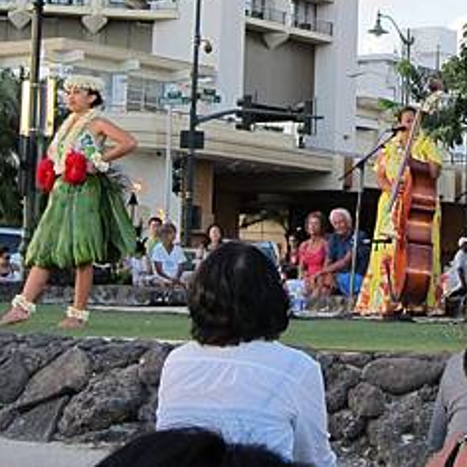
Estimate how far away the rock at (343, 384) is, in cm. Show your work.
Opposite edges: (337, 363), (337, 411)
Real span ≈ 25.3 cm
Span in pixels = 411 - 363 = 48 px
Focal length ≈ 1640 px
Distance = focal length × real span / span in pixels = 1640 × 25.3 / 48 = 864.4 cm
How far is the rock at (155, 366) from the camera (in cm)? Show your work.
Opposite edges: (160, 344), (143, 384)
Real span ≈ 24.0 cm
Span in pixels = √((160 - 143)² + (384 - 344)²) = 43 px
Distance = focal length × real span / span in pixels = 1640 × 24.0 / 43 = 915.3 cm
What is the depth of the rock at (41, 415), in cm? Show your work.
Opposite edges: (7, 435), (69, 395)
Real span ≈ 42.1 cm
Span in pixels = √((69 - 7)² + (435 - 395)²) = 74 px
Distance = focal length × real span / span in pixels = 1640 × 42.1 / 74 = 933.0 cm
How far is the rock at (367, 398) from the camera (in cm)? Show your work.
Opposite edges: (347, 401), (387, 401)
Real span ≈ 20.5 cm
Span in pixels = 387 - 347 = 40 px
Distance = focal length × real span / span in pixels = 1640 × 20.5 / 40 = 840.5 cm
